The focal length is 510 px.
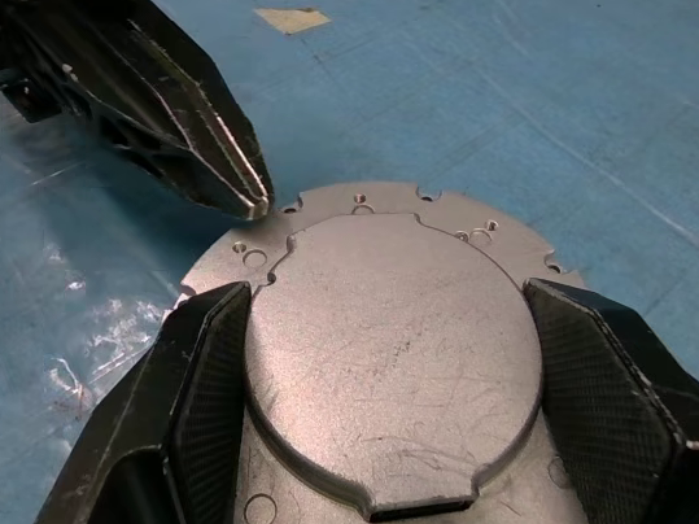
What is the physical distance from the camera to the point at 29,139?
180 millimetres

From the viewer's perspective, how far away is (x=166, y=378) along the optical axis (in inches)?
2.71

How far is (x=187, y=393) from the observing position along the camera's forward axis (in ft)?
0.22

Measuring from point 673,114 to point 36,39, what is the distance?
220 millimetres

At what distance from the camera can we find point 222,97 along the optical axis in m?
0.11

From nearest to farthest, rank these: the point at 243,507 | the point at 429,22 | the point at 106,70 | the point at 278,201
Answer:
the point at 243,507
the point at 106,70
the point at 278,201
the point at 429,22

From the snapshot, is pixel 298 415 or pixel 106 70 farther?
pixel 106 70

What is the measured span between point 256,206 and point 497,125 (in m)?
0.12

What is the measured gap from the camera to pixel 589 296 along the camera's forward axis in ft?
0.30

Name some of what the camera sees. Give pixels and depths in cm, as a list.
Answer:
- lid [389, 339]: 9.3 cm

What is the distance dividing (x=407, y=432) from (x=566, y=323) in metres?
0.03

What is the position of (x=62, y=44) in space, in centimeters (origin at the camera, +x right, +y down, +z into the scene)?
(-6.3, -4.8, 10.8)

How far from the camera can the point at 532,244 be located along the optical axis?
0.12m

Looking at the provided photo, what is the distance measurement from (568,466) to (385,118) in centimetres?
14.3

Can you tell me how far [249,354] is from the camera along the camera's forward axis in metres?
0.09

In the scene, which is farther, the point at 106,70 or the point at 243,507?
the point at 106,70

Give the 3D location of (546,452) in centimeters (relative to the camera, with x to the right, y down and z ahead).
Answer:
(3.3, 3.2, 8.7)

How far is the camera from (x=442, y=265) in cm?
10.4
